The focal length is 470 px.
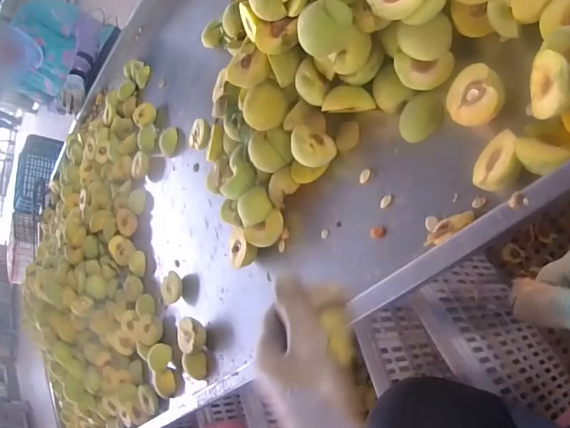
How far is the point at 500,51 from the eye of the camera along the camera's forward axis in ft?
1.462

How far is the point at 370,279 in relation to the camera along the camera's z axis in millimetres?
527

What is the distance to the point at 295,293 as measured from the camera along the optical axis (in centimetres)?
35.0

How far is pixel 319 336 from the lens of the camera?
32.7 centimetres

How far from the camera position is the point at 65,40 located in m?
1.633

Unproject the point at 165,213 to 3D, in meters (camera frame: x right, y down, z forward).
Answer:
(-0.263, 0.002, 1.003)

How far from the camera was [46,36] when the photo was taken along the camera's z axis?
5.450 feet

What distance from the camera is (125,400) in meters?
0.977

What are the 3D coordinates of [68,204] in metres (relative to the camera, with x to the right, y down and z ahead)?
(-0.743, -0.016, 1.473)

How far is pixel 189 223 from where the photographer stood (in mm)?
900

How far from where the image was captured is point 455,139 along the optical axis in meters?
0.460

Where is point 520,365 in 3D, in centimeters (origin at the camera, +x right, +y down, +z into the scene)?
(32.6, 23.0, 60.4)
